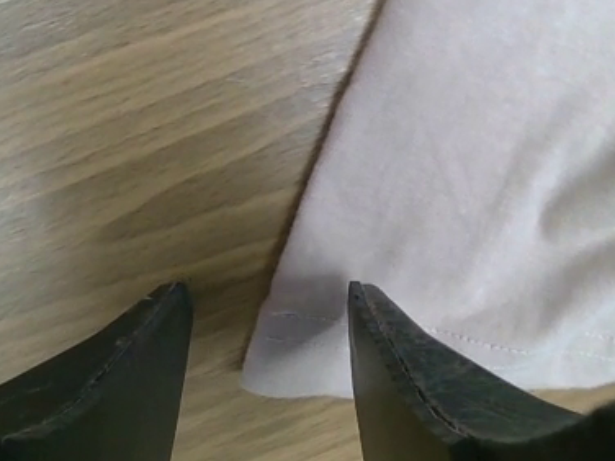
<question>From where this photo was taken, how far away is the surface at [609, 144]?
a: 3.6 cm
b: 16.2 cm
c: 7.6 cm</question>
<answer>b</answer>
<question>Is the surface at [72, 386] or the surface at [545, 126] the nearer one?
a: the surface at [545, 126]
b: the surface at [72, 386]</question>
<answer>b</answer>
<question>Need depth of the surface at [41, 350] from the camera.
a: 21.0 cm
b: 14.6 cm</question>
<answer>b</answer>
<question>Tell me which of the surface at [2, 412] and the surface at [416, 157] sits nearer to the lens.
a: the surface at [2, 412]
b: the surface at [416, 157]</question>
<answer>a</answer>
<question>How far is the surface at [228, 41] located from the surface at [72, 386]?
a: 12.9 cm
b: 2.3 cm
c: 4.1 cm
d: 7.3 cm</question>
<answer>d</answer>
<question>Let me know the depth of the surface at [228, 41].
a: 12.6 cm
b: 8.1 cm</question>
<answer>a</answer>
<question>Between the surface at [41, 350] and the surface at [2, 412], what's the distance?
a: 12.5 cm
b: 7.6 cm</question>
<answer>b</answer>
